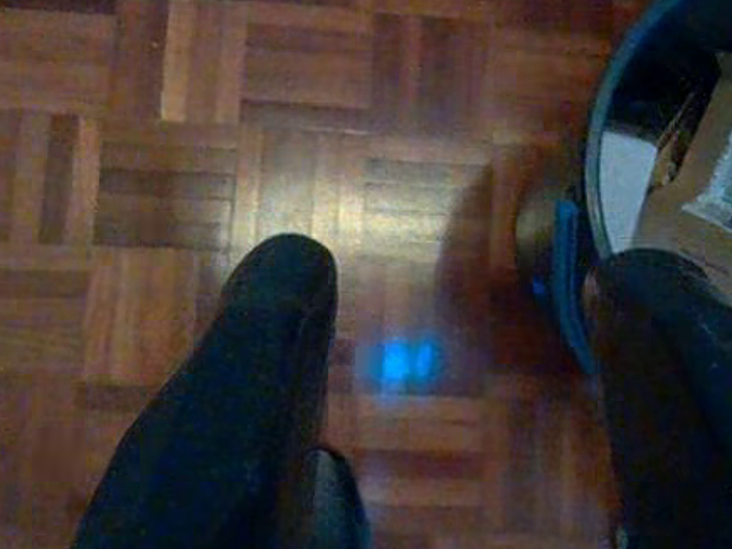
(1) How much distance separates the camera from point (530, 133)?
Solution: I'd estimate 25.6 in.
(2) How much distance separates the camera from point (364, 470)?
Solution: I'd estimate 25.4 in.
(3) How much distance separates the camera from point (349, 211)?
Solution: I'd estimate 25.5 in.
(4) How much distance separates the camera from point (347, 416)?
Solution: I'd estimate 25.4 in.
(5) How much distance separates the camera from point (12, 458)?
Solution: I'd estimate 24.8 in.
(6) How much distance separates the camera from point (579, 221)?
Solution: I'd estimate 15.4 in.
